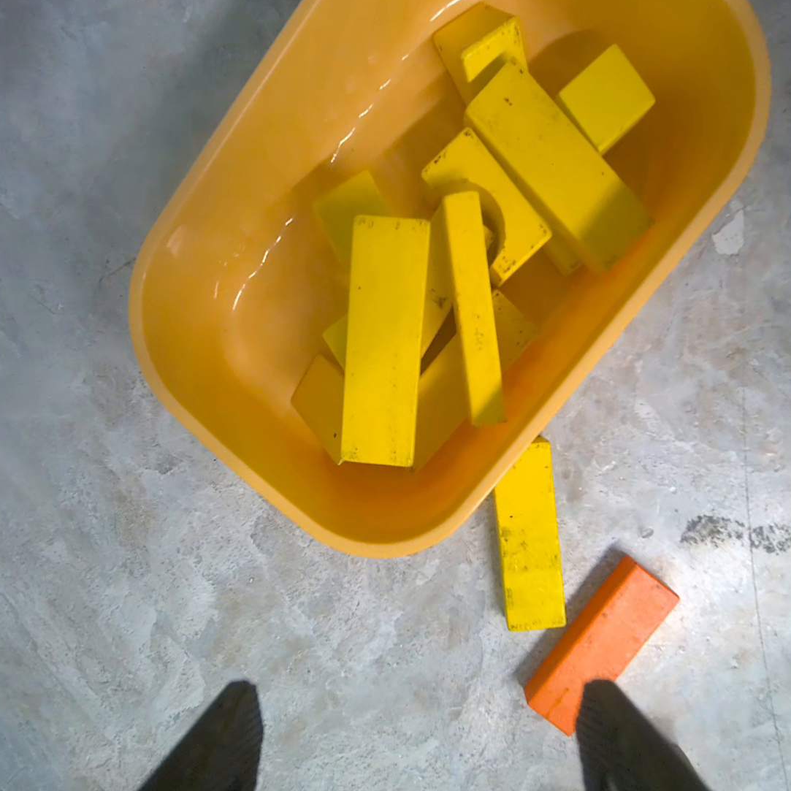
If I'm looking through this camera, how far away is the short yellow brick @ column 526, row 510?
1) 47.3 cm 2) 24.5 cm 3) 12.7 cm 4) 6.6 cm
2
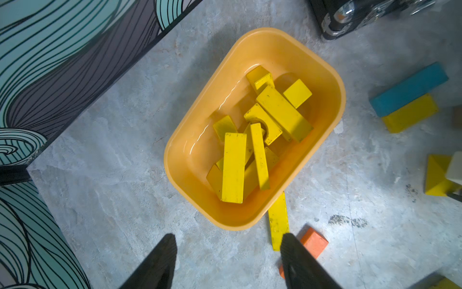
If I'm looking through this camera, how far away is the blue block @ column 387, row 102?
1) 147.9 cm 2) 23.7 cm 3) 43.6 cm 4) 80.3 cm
2
